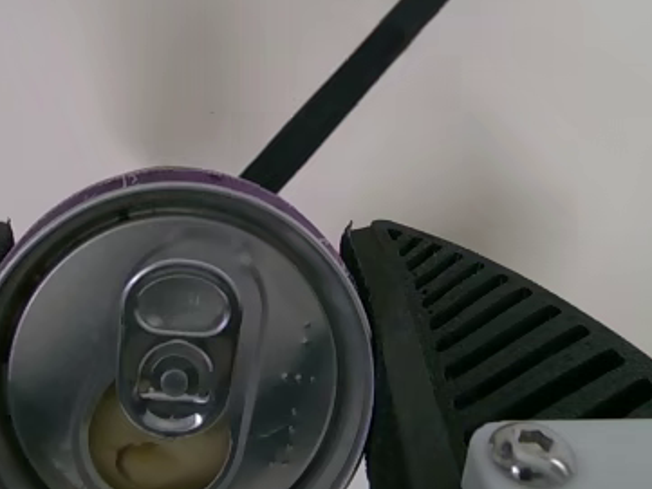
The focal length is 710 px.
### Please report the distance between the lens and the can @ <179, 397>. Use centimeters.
9.0

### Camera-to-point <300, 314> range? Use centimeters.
9.5

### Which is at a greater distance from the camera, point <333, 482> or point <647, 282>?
point <647, 282>

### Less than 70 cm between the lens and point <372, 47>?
yes

